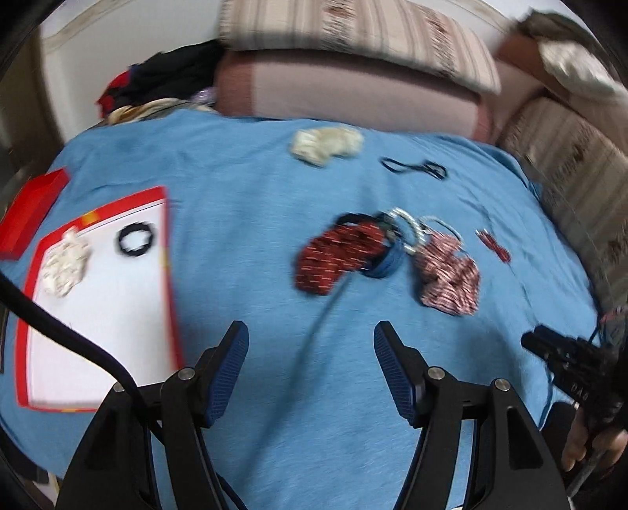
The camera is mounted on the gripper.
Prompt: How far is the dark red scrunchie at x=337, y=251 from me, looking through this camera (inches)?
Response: About 9.2 in.

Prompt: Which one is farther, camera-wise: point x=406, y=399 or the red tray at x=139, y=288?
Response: The red tray at x=139, y=288 sits farther back.

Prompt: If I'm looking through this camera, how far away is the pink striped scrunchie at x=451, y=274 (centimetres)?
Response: Approximately 22.7 cm.

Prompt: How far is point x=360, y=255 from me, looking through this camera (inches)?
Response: It's about 9.2 in away.

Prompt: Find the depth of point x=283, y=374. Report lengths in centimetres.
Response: About 19.0 cm from the camera.

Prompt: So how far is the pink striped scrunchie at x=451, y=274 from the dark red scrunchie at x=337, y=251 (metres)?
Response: Roughly 0.126 m in a straight line.

